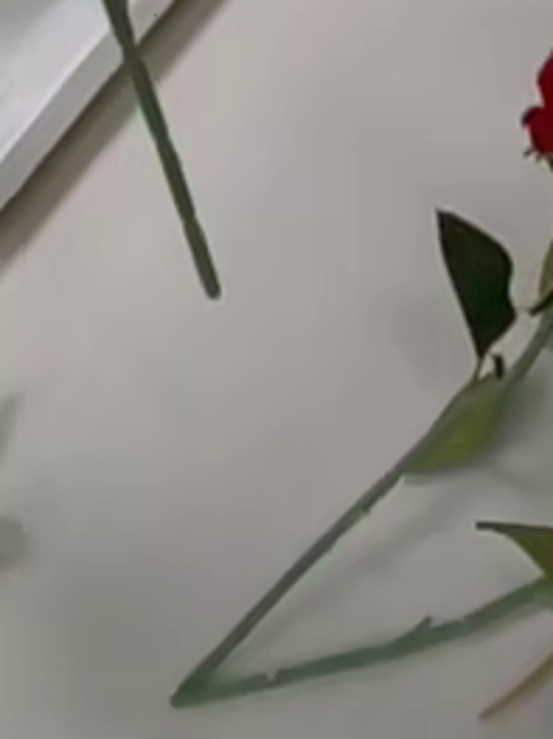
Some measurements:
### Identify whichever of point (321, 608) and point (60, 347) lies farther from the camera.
point (60, 347)

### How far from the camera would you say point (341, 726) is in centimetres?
39.6

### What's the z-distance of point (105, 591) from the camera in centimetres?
49.9

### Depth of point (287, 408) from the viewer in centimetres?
47.9

